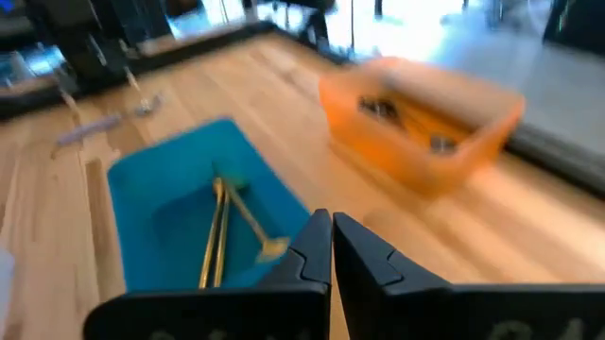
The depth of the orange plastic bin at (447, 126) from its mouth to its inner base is 0.06m.
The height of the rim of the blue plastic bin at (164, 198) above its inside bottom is 0.06m.
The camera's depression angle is 43°.
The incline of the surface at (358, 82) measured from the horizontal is 76°.
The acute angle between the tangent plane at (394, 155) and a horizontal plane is 84°.
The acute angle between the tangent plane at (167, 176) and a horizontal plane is 83°.
